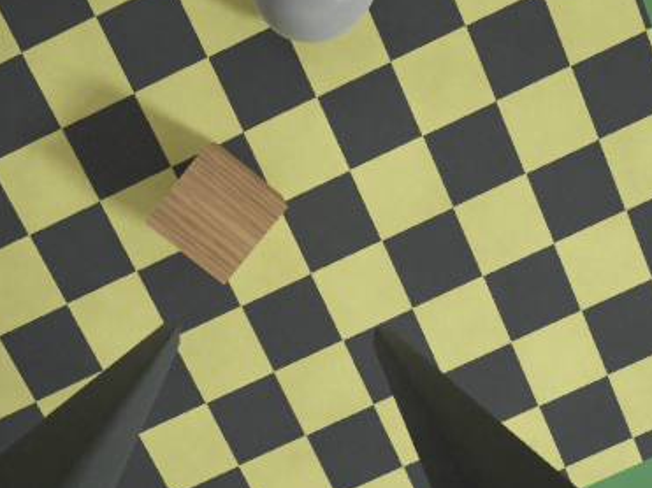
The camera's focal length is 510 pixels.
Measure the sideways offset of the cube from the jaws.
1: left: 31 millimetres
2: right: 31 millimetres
1: left: 31 millimetres
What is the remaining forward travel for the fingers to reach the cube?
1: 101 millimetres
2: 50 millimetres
1: 101 millimetres
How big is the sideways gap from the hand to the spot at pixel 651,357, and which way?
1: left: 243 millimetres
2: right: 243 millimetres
2: right: 243 millimetres
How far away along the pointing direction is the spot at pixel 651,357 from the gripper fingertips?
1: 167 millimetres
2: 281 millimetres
1: 167 millimetres
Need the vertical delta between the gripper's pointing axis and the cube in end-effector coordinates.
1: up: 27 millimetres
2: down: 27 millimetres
1: up: 27 millimetres
